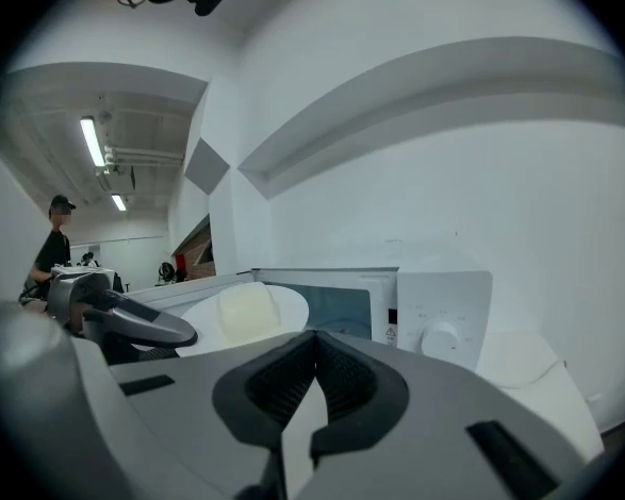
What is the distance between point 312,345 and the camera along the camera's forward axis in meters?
0.099

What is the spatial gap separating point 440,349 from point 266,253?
771 millimetres

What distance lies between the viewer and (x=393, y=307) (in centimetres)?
18.5

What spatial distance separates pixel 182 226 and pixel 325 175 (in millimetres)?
2528

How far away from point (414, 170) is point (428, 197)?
87 mm

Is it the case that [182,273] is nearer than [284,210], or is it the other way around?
[284,210]

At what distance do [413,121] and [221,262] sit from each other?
105.2cm

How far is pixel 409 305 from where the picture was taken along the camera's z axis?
0.478 feet

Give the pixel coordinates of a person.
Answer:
[54,253]

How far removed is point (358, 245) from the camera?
520mm

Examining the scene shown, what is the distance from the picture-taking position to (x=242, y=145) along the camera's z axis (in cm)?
65.9

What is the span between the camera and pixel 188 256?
2.634 m

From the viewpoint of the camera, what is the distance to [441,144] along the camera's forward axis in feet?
1.048

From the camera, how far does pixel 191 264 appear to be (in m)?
2.535

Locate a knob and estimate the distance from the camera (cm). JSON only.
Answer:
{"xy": [441, 339], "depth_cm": 11.8}

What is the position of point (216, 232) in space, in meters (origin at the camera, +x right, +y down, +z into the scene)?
(-0.561, -0.102, 0.867)

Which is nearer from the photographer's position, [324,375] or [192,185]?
[324,375]

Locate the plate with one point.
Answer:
(292,310)

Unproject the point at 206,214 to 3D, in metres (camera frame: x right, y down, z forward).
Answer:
(-0.905, -0.301, 1.221)

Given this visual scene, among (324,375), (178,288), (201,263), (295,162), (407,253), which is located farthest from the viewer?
(201,263)
